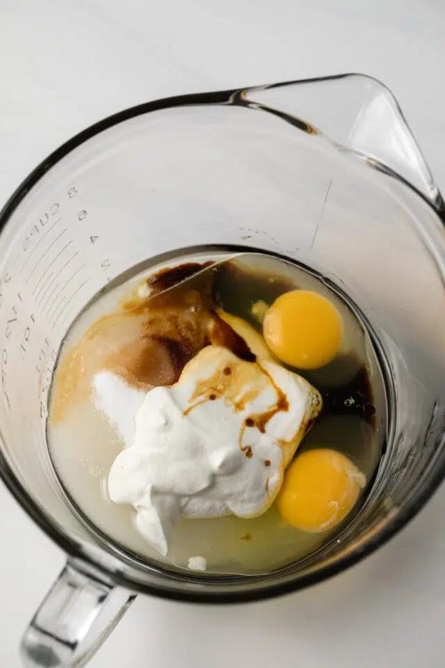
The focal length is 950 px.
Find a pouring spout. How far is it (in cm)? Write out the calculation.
Position in the image: (353, 122)
Edge pixels: (250, 88), (441, 197)
Size in pixels = √((441 - 250)² + (197 - 88)²) = 220 px
Actual size ≈ 8.4 cm
Depth = focal length · actual size / size in pixels = 950 · 8.4 / 220 = 36.3 cm
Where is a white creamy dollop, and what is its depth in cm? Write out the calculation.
Position in the image: (204, 440)
Edge pixels: (108, 486), (315, 390)
Size in pixels = √((315 - 108)² + (486 - 390)²) = 228 px
Actual size ≈ 9.5 cm
Depth = focal length · actual size / size in pixels = 950 · 9.5 / 228 = 39.6 cm
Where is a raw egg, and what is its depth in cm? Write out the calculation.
Position in the image: (319, 490)
Edge pixels: (286, 521), (350, 460)
Size in pixels = √((350 - 286)² + (521 - 460)²) = 88 px
Actual size ≈ 3.7 cm
Depth = focal length · actual size / size in pixels = 950 · 3.7 / 88 = 39.9 cm
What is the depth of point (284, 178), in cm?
42.0
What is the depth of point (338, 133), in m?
0.372
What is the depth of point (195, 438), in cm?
38.8
